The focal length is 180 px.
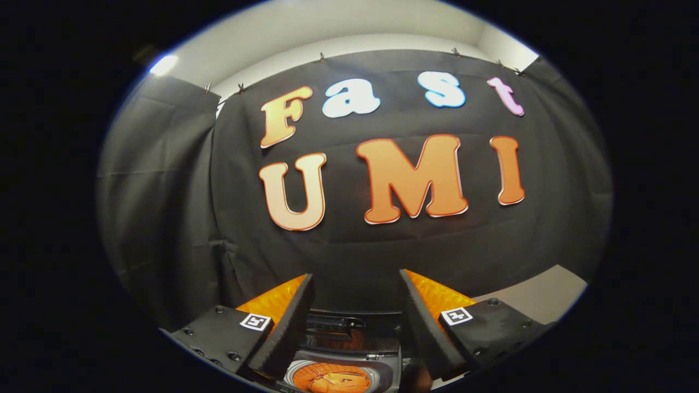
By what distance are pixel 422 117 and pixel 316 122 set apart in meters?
0.398

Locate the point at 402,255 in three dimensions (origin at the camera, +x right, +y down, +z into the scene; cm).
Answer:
(15.9, 20.0, 56.4)

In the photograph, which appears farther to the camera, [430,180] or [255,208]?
[255,208]

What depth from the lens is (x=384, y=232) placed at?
1.876 ft

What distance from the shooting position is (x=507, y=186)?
466 mm

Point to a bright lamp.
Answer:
(163,64)

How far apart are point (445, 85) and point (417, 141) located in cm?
36.5

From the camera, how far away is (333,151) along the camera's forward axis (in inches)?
23.57

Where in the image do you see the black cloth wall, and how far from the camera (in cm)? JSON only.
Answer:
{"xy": [382, 256], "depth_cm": 57.9}

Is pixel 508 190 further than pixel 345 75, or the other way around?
pixel 345 75

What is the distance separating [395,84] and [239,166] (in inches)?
30.85

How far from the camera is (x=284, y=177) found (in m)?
0.649

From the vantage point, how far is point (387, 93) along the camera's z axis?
564 mm

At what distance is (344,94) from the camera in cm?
60.2

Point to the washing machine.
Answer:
(349, 341)

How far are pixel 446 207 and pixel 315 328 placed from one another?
0.540 m

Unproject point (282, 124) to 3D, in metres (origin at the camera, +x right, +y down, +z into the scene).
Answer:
(-0.309, -0.391, 0.652)

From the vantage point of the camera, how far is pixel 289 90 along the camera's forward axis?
0.655 m

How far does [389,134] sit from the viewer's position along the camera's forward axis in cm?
55.7

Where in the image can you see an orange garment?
(333, 379)
